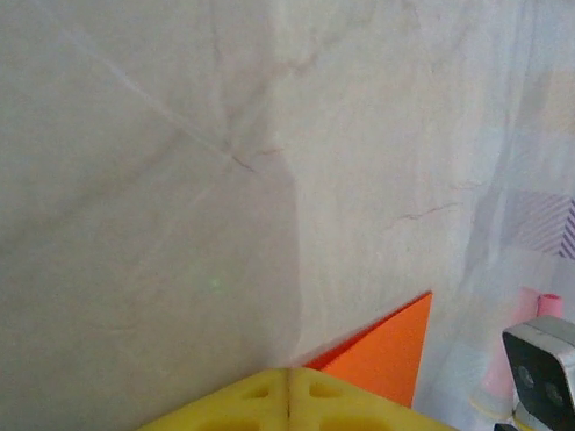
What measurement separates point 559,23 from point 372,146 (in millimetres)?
241

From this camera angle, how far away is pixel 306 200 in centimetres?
9.4

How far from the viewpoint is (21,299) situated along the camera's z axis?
51 millimetres

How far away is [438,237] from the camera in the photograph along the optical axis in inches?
6.66

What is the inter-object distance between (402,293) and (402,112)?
60mm

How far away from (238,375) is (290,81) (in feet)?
0.184

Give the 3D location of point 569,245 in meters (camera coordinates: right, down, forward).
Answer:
(0.401, 0.043, 0.646)

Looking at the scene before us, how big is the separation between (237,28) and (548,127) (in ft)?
1.042

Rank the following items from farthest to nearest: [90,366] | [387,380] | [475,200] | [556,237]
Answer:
[556,237] > [475,200] > [387,380] > [90,366]

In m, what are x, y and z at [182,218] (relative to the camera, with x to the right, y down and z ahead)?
(-0.016, 0.001, 0.068)

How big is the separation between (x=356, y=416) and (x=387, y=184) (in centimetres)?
6.8

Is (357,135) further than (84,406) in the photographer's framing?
Yes

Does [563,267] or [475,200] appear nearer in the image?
[475,200]

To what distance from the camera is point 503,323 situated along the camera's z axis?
1.114 feet

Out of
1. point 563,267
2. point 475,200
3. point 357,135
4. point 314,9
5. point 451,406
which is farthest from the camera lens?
point 563,267

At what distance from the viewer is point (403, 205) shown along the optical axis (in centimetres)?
13.6

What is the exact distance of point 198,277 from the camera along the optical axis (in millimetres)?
73

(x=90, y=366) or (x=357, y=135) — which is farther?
(x=357, y=135)

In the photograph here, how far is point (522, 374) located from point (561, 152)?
28.3 cm

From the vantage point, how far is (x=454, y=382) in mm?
243

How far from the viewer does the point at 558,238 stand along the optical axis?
21.44 inches

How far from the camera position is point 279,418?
69mm

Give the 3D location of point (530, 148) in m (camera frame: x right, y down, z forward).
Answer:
(0.149, -0.041, 0.280)
